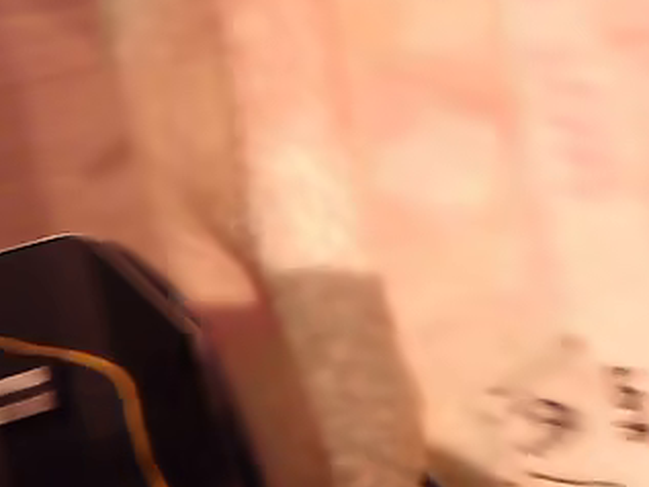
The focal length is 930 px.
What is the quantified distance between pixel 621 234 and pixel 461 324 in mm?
48

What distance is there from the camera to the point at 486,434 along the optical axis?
220 mm

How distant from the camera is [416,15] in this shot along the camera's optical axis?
25.9 cm

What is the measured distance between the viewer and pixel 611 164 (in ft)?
0.794

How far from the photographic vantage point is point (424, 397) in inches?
8.81

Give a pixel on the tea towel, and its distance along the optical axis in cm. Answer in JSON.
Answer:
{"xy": [570, 219], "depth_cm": 23.8}

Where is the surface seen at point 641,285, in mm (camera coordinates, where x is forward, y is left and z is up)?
(231, -80, -11)

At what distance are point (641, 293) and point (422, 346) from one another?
0.057 meters

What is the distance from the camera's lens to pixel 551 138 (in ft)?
0.804

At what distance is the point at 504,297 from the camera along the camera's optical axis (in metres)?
0.232

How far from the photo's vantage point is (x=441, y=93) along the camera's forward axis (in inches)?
9.87

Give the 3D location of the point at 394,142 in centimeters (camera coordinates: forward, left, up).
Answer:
(24.7, -1.8, 2.7)

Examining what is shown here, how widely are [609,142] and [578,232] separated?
27mm

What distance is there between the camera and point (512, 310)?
23.0 centimetres
